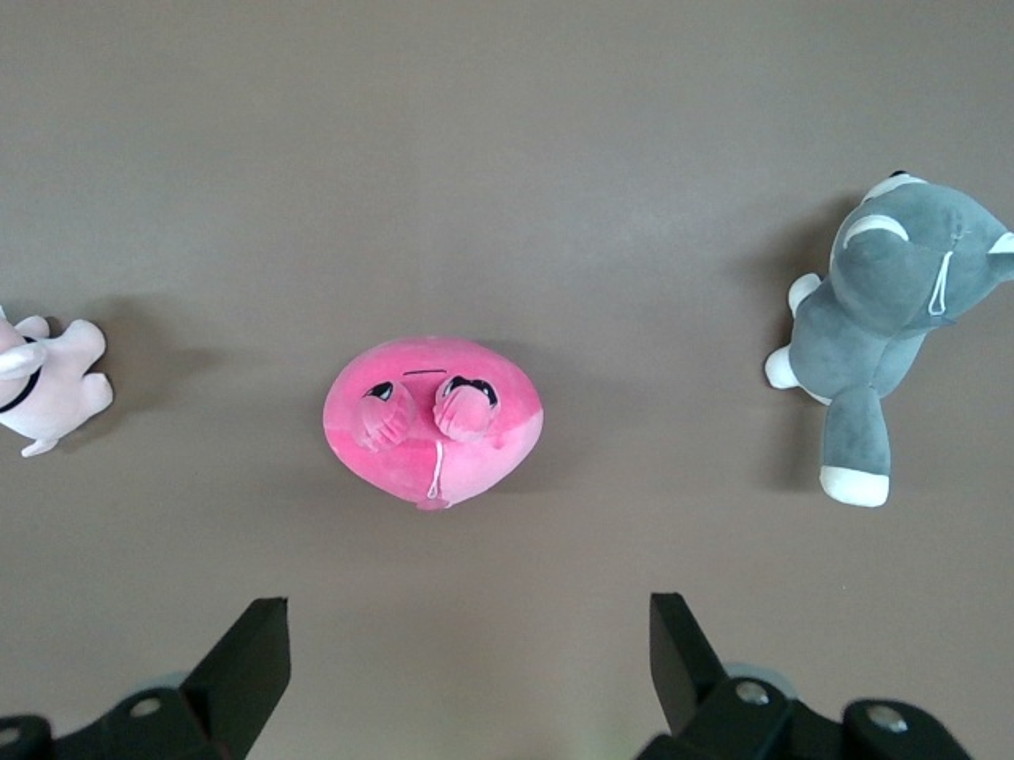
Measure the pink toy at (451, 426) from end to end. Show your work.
Real size ≈ 16.8 cm
Edges: (343, 371), (519, 462)
Size in the image = sqrt((519 - 343)^2 + (462 - 371)^2) = 198 px
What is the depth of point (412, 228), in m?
0.599
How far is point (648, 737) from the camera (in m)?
0.669
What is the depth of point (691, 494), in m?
0.626
